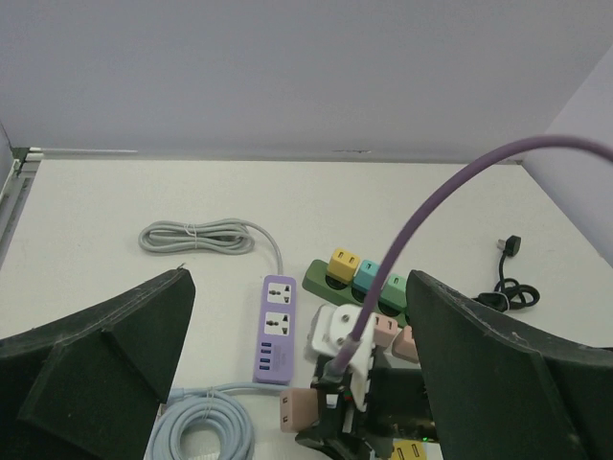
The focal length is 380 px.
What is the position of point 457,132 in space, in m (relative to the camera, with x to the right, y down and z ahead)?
(0.351, -0.241, 0.892)

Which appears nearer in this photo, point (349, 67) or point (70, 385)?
point (70, 385)

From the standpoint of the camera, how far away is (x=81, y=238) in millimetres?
577

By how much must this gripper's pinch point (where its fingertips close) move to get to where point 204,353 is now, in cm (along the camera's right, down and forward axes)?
(-13.7, 14.3, 34.8)

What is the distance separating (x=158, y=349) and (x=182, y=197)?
59.3 cm

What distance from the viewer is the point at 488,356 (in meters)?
0.079

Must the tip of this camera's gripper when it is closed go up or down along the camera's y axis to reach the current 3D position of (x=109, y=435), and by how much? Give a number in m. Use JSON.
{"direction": "down", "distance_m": 0.032}

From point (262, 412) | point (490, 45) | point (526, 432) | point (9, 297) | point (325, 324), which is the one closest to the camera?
point (526, 432)

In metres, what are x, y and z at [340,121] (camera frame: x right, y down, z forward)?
(0.063, -0.238, 0.794)

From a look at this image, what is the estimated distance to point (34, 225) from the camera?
576 mm

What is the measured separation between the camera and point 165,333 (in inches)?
4.75

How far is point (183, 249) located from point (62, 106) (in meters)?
0.337

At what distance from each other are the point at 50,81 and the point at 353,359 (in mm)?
659

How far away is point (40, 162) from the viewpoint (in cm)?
66.4

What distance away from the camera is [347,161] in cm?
85.8

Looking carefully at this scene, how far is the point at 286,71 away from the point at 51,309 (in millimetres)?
533

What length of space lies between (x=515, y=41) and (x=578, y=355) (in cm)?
85.5

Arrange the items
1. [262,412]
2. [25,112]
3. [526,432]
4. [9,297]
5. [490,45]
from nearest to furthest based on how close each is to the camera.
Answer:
1. [526,432]
2. [262,412]
3. [9,297]
4. [25,112]
5. [490,45]

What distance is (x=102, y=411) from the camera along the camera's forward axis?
86 mm

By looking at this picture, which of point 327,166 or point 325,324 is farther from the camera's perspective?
point 327,166

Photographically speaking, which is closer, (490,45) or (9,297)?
(9,297)

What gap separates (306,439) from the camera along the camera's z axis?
35.4 cm

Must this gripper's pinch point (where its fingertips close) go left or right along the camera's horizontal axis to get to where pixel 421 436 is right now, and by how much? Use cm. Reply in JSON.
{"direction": "right", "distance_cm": 9.2}

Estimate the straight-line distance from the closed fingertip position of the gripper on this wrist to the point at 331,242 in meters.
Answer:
0.521

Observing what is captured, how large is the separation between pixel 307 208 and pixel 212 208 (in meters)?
0.177

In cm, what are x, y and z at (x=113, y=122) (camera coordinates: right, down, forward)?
(-36.3, -20.5, 68.4)

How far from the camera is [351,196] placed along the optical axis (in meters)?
0.761
